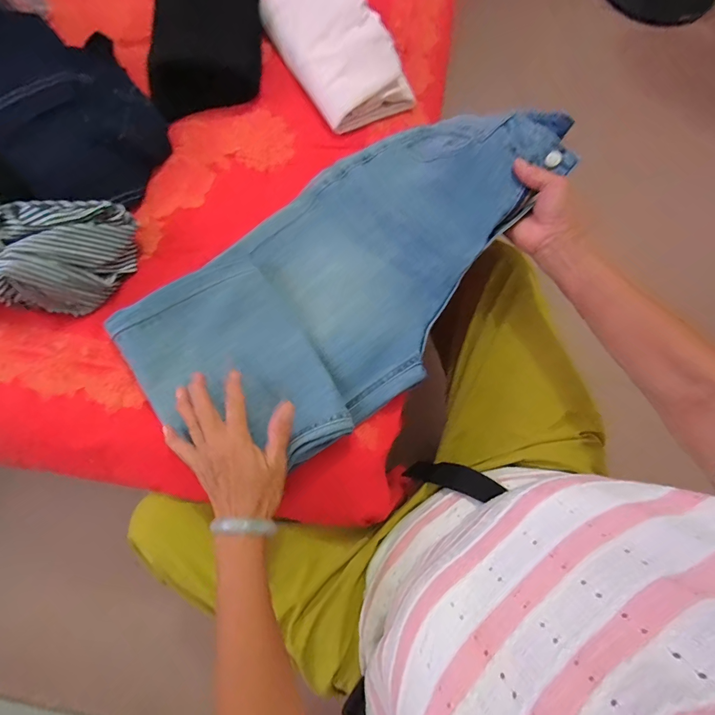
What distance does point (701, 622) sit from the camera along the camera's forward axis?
6.53 inches

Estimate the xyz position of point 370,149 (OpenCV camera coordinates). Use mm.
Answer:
(18, -289, 518)

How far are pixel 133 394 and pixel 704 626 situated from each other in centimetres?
51.4

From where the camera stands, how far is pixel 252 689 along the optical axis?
28.7 cm

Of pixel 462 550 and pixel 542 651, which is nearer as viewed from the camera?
pixel 542 651

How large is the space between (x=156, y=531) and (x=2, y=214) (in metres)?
0.401

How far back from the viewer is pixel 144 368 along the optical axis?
424 millimetres

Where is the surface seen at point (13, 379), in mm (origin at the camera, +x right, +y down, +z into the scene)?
(-413, 26, 447)

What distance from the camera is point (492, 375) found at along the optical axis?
509 millimetres

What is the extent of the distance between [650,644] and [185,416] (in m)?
0.394

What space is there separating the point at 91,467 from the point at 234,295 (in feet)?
0.876

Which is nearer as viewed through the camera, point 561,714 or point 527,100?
point 561,714

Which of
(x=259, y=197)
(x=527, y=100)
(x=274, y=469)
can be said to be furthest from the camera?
(x=527, y=100)

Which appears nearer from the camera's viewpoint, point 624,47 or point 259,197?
point 259,197

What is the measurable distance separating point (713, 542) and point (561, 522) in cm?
7.2

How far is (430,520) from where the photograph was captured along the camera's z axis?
430 millimetres

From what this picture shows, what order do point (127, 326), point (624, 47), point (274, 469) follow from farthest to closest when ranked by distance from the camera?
1. point (624, 47)
2. point (127, 326)
3. point (274, 469)

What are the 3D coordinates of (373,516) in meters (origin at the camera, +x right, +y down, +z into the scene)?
(0.019, 0.191, 0.446)

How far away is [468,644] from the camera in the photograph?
213mm

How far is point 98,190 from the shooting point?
48.6cm

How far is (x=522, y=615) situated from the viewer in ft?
0.689

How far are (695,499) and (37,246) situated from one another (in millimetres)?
623

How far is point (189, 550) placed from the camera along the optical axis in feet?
1.437
